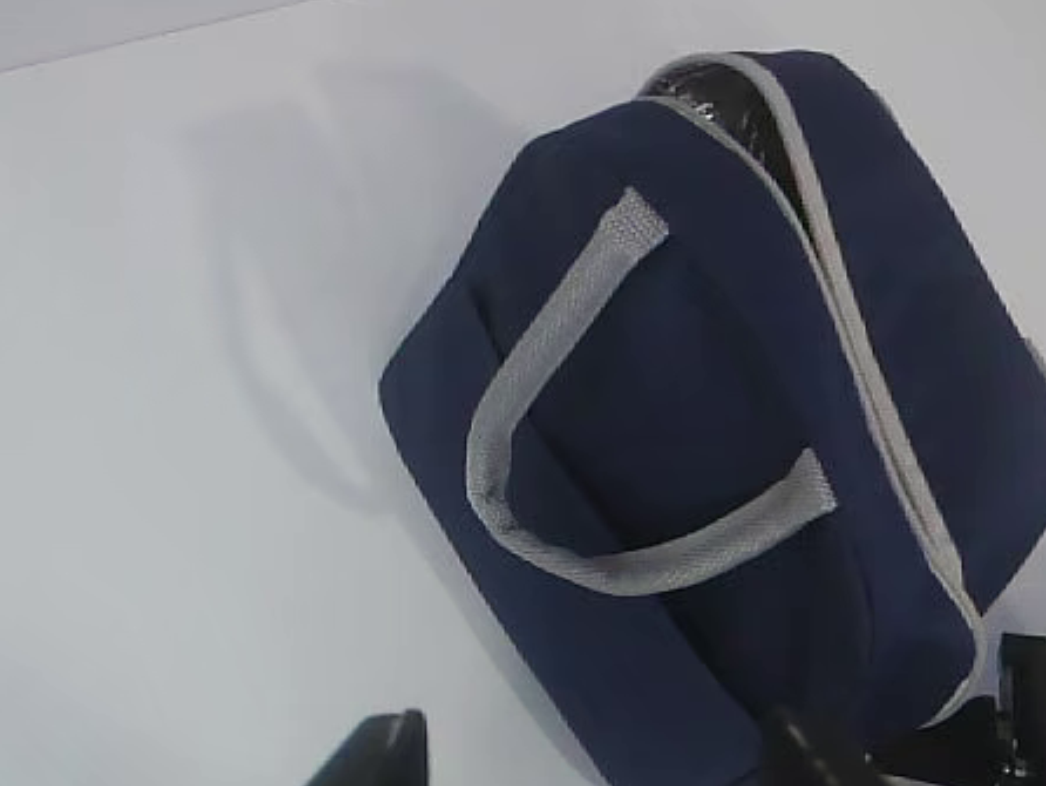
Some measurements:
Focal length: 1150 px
**Question:** Ignore everything else; how wide is the bag? I need it in cm.
**Answer:** 23.5 cm

